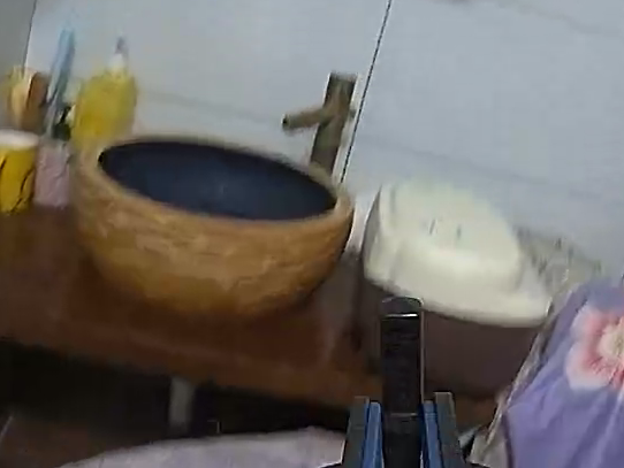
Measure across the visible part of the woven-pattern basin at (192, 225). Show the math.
Real size: about 34.2 cm
Edges: (76, 209), (342, 249)
Size in pixels = sqrt((342 - 76)^2 + (249 - 209)^2) = 269 px
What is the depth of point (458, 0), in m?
1.146
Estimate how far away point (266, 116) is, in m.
1.172
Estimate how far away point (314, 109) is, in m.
1.177
